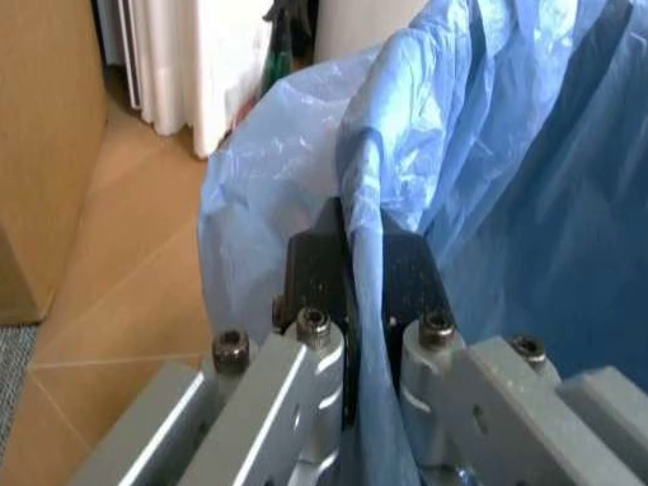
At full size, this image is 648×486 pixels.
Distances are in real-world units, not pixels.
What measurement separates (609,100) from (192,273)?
0.50m

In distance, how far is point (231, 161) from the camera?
16.8 cm

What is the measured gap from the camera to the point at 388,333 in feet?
0.28

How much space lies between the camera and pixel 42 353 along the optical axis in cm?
46.7

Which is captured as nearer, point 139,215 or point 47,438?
point 47,438

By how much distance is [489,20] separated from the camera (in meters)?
0.13

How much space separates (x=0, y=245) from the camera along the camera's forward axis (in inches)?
15.84

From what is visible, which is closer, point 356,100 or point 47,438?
point 356,100

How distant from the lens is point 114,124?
688mm

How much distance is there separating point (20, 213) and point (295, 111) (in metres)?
0.39

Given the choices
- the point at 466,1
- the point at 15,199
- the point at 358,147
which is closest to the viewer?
the point at 358,147

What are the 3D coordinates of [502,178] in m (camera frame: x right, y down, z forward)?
(0.075, -0.020, 0.173)

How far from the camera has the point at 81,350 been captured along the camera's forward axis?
0.48m

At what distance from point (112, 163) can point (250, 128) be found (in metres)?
0.56

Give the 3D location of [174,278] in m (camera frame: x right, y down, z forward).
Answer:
(-0.199, 0.035, 0.551)

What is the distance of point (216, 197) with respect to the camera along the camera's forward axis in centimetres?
16.2

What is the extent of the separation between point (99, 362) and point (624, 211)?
499mm

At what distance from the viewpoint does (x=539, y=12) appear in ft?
0.45

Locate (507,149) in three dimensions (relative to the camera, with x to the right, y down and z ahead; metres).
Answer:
(0.073, -0.028, 0.164)

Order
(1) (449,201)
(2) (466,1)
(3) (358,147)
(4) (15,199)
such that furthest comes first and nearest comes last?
(4) (15,199), (1) (449,201), (2) (466,1), (3) (358,147)

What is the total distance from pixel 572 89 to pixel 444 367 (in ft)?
0.44

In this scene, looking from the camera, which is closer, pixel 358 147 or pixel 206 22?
pixel 358 147

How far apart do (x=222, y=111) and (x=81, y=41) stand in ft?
0.69
